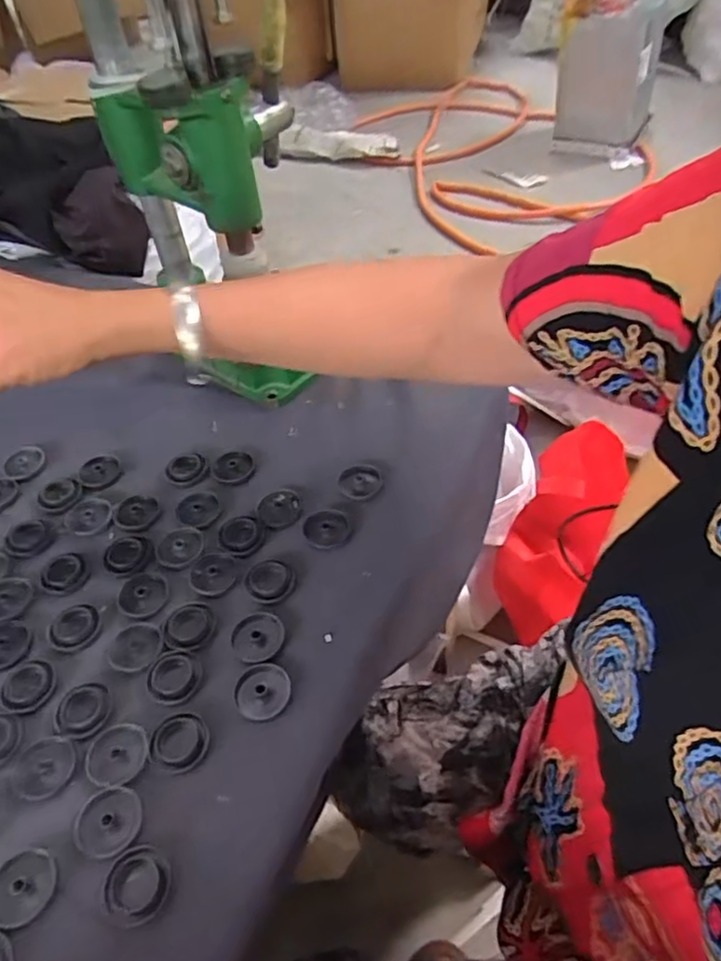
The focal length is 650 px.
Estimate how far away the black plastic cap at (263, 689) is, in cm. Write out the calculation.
Endpoints: (263, 664), (263, 722)
True span ≈ 3.4 cm
Span in the image = 722 - 664 = 58 px
Distance = focal length · true span / span in the image = 650 · 3.4 / 58 = 38.1 cm
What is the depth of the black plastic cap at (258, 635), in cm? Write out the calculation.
Endpoints: (231, 638), (285, 638)
True span ≈ 3.4 cm
Span in the image = 285 - 231 = 54 px
Distance = focal length · true span / span in the image = 650 · 3.4 / 54 = 40.9 cm
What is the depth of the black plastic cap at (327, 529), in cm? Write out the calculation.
Endpoints: (302, 529), (352, 529)
True span ≈ 3.5 cm
Span in the image = 352 - 302 = 50 px
Distance = focal length · true span / span in the image = 650 · 3.5 / 50 = 45.5 cm
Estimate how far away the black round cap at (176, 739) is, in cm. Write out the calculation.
Endpoints: (150, 742), (210, 742)
True span ≈ 3.4 cm
Span in the image = 210 - 150 = 60 px
Distance = focal length · true span / span in the image = 650 · 3.4 / 60 = 36.8 cm
